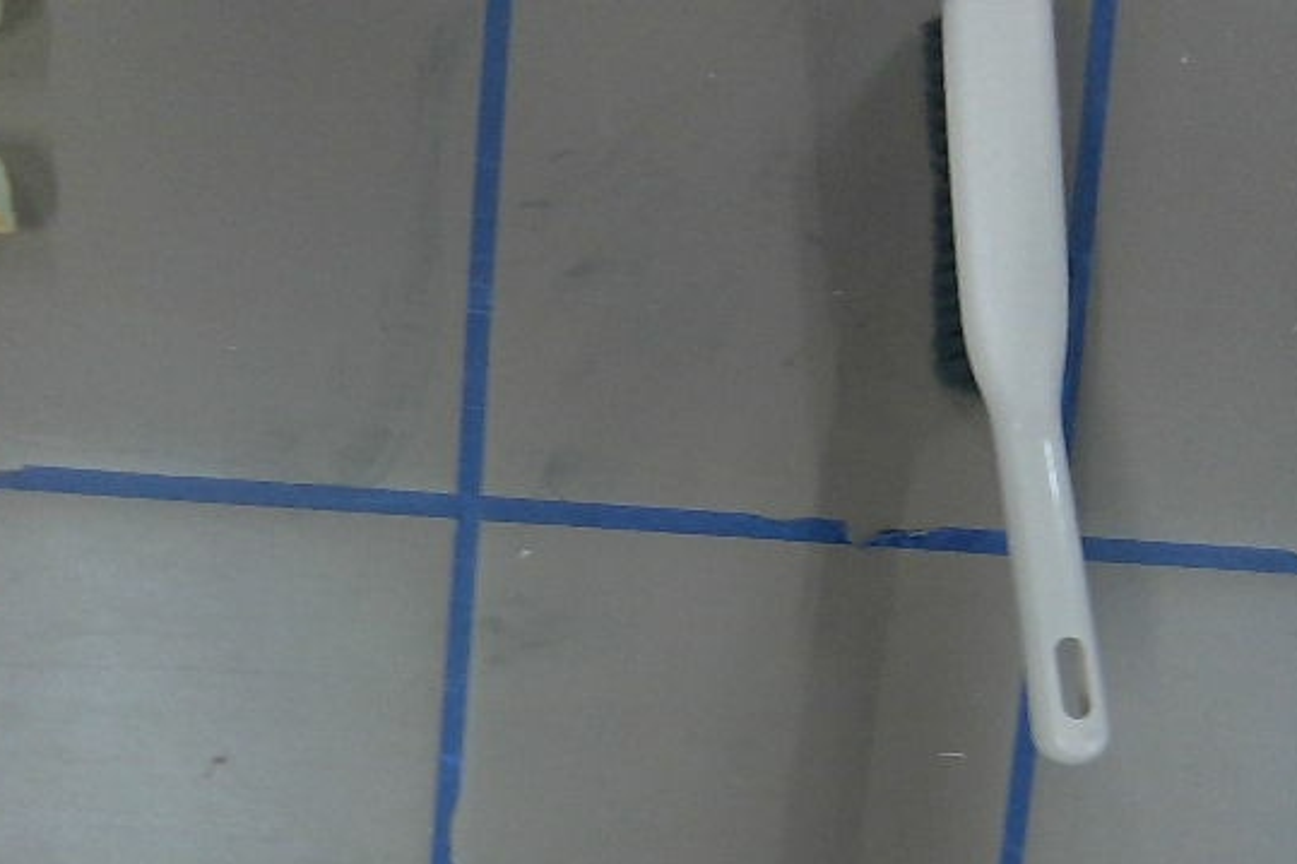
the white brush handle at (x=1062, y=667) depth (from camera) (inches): 15.5
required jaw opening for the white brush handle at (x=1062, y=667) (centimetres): 2.3
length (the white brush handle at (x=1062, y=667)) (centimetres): 12.1
